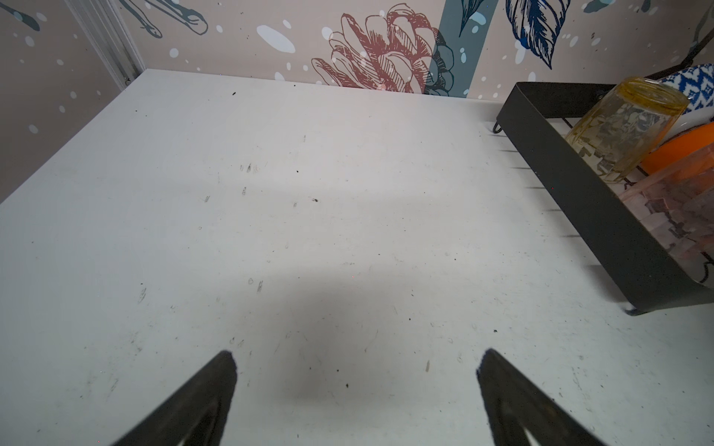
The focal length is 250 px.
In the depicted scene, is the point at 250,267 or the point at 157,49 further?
the point at 157,49

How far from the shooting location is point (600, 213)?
26.2 centimetres

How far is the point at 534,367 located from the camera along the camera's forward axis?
20.9 cm

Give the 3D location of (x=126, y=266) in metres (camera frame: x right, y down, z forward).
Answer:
(-0.213, 0.042, 0.233)

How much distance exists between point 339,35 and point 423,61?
15.8 centimetres

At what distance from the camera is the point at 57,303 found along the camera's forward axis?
0.210m

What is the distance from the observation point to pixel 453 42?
1.445 feet

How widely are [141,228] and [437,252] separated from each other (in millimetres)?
308

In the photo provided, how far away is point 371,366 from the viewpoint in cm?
20.1

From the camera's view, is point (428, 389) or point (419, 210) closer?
point (428, 389)

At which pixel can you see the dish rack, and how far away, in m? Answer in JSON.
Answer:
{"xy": [602, 224], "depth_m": 0.261}

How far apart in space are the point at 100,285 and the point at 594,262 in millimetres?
492

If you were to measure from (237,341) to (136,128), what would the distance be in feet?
1.061

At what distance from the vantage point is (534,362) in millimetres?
211

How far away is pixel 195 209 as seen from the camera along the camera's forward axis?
10.86 inches

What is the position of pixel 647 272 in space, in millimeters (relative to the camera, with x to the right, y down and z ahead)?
(262, 46, 224)

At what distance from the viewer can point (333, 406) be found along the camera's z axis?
7.27 inches
